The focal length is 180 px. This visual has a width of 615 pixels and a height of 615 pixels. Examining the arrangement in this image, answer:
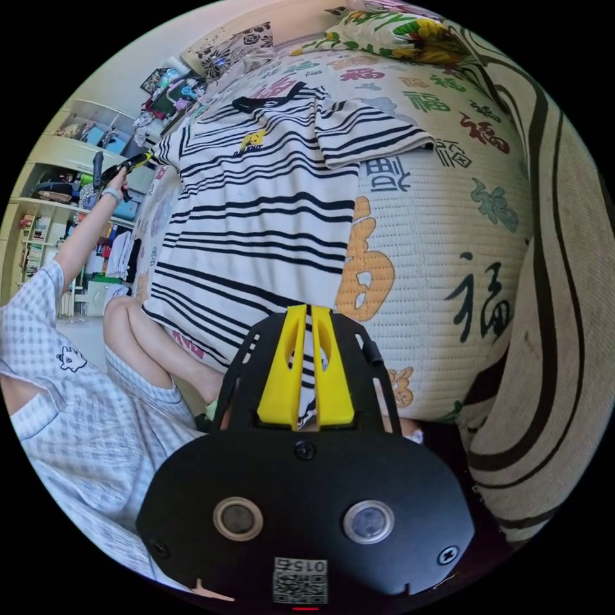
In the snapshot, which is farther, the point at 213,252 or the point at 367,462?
the point at 213,252

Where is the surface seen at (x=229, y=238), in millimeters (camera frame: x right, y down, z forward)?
(-131, -121, 264)

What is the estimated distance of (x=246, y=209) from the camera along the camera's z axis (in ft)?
0.815

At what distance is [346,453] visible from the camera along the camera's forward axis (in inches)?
1.70

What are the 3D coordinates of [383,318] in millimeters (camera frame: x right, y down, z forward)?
(80, 6, 183)

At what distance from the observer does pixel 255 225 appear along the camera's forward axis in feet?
0.786

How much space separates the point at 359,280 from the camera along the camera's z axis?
0.638 feet

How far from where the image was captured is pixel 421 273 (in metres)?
0.168

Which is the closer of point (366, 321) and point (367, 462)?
point (367, 462)

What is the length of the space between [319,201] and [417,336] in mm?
196

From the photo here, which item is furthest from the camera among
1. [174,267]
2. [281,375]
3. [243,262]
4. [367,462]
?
[174,267]

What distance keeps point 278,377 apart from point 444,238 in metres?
0.215

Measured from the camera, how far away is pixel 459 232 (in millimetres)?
150

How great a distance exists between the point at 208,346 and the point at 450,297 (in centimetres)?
37.1

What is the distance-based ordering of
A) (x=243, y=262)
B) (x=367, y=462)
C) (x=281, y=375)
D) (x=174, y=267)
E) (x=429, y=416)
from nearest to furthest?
(x=367, y=462), (x=281, y=375), (x=429, y=416), (x=243, y=262), (x=174, y=267)

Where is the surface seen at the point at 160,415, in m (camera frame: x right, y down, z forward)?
(-0.327, 0.226, 0.276)

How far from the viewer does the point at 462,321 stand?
0.150m

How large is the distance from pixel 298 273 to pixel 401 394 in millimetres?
186

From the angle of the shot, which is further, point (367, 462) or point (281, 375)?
point (281, 375)

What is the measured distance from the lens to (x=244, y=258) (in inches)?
9.80

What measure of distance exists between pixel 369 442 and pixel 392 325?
15.4 cm

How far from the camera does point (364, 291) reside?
0.192 metres

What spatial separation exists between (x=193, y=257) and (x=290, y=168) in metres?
0.245
